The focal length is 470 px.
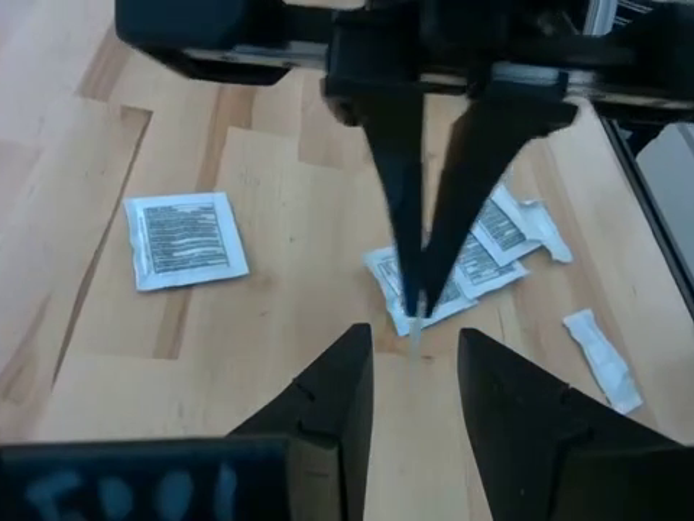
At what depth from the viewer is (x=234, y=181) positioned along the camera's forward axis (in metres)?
0.271

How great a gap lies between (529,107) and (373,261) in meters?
0.139

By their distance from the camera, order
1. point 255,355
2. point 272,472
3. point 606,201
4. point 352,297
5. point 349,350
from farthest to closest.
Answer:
1. point 606,201
2. point 352,297
3. point 255,355
4. point 349,350
5. point 272,472

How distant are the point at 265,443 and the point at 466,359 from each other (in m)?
0.065

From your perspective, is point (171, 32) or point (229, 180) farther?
point (229, 180)

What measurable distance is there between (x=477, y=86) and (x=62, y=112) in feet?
0.780

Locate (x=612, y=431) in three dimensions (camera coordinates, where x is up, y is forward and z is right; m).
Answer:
(-0.022, 0.059, 0.035)

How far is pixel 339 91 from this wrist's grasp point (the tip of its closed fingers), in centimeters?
7.4

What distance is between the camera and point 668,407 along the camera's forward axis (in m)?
0.253

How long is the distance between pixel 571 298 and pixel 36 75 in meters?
0.342

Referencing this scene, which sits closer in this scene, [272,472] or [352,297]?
[272,472]

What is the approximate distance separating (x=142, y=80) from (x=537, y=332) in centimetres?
28.3

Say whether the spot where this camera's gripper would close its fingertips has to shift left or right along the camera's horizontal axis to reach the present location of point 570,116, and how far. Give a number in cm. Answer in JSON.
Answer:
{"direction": "right", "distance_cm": 4.7}

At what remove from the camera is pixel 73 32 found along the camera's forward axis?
12.08 inches

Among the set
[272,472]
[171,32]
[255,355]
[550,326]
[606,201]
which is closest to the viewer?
[272,472]

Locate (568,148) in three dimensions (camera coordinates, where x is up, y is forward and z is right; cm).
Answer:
(9.3, 37.7, 18.5)

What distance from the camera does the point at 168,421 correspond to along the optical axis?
192 mm

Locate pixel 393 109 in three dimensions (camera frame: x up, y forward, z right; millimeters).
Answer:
(43, 134, 14)

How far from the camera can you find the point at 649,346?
27.5cm

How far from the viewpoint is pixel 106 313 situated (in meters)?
0.211

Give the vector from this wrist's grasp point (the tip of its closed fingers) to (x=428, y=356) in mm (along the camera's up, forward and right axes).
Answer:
(-29, 128, 24)

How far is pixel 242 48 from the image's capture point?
140 mm

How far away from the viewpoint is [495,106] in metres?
0.131

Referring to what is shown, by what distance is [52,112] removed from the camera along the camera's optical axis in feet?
0.876

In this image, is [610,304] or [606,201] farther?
[606,201]

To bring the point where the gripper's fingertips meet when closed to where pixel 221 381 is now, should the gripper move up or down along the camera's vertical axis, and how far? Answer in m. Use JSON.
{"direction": "down", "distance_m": 0.032}

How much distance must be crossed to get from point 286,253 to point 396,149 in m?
0.123
